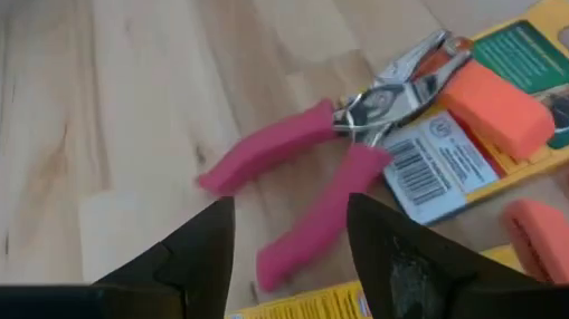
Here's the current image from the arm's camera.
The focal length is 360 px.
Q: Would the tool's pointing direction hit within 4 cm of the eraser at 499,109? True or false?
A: false
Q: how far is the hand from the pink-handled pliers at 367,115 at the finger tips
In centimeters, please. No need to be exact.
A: ~7 cm
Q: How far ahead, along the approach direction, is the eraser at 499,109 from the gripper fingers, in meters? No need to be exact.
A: ~0.05 m
